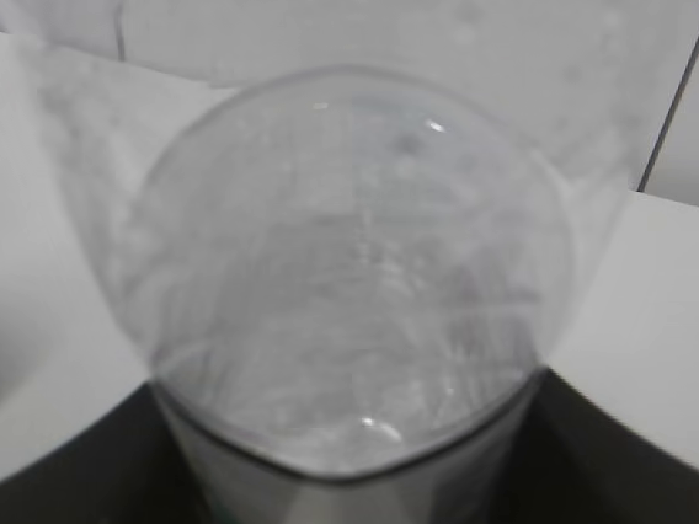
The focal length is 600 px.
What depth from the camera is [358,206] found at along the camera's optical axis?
0.991 ft

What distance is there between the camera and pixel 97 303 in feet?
0.931

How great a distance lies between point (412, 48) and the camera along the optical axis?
38.6 centimetres

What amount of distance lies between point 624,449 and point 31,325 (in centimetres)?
26.3

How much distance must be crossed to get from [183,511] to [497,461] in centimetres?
4.8

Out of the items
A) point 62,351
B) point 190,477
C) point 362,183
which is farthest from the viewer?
point 362,183

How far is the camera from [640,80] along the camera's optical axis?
34.7 centimetres

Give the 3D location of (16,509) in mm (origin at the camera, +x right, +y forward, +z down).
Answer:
(-34, 64, 25)

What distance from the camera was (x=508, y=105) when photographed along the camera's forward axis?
1.243 feet

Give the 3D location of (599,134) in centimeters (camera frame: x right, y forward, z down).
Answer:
(15.4, 36.8, -7.8)

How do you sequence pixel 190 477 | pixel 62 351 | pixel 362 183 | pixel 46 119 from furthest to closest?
pixel 46 119, pixel 362 183, pixel 62 351, pixel 190 477

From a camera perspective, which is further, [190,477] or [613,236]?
[613,236]

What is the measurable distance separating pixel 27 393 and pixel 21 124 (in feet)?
0.794

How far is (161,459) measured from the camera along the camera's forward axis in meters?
0.078

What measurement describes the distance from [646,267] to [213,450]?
0.279m

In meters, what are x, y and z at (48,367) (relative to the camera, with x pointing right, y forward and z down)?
(-0.124, 0.254, 0.043)

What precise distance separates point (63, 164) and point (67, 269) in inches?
4.06

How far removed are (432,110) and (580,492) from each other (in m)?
0.341

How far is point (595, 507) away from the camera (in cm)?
6.3

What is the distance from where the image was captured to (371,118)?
14.59 inches

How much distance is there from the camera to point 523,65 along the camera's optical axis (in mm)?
367

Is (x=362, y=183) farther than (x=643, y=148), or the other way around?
(x=643, y=148)
